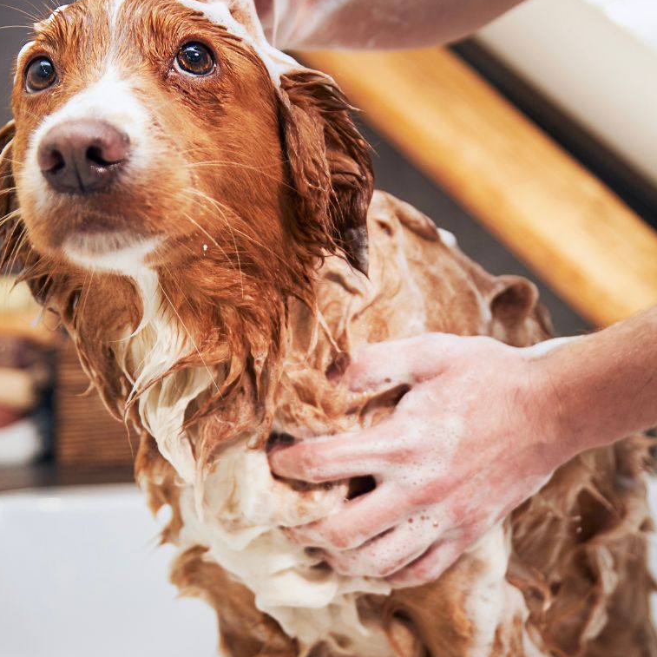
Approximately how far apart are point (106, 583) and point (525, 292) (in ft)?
2.58

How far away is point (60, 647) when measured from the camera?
1.19 m

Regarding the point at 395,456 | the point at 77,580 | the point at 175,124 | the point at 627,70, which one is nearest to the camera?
the point at 175,124

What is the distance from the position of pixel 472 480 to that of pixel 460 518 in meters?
0.03

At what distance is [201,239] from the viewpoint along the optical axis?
501 millimetres

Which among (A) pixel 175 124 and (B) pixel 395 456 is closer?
(A) pixel 175 124

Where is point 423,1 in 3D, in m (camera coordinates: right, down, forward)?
(0.08, -0.27, 0.78)

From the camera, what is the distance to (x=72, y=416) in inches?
66.6

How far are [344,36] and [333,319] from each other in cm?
28

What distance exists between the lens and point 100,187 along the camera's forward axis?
1.48 ft

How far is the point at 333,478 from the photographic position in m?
0.58

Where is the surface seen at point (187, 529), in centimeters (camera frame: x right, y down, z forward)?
(-10, 14, 65)

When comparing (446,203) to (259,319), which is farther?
(446,203)

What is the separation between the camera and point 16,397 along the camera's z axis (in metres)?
1.76

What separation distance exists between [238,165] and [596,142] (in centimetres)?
45

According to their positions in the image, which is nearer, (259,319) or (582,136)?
(259,319)

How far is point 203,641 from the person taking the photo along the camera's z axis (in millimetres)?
1119

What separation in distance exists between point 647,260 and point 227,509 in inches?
19.3

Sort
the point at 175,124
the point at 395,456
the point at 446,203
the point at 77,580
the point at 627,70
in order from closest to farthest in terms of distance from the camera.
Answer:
the point at 175,124 < the point at 395,456 < the point at 627,70 < the point at 446,203 < the point at 77,580

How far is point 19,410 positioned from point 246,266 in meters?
1.36

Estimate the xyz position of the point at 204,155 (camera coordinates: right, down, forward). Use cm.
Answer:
(-6, -9, 49)

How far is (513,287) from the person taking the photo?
716 mm

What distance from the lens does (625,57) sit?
757 mm
